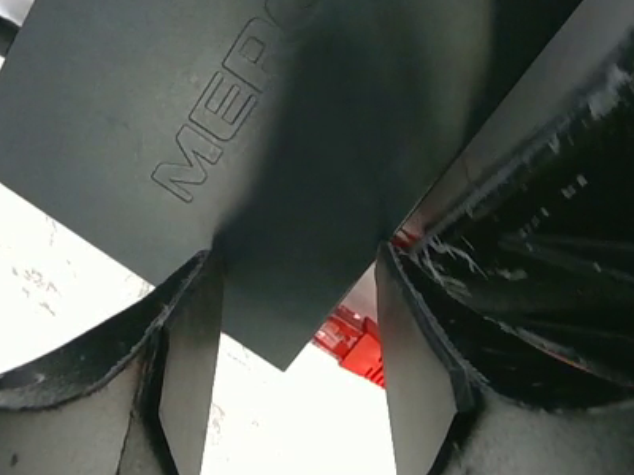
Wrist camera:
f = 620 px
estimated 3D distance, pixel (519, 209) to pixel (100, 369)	3.3 inches
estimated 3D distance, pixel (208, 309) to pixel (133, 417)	2.1 inches
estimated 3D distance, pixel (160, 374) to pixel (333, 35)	3.1 inches
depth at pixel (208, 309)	5.0 inches
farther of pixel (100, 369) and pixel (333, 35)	pixel (333, 35)
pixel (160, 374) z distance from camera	3.4 inches
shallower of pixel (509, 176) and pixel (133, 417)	pixel (133, 417)
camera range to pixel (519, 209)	4.8 inches
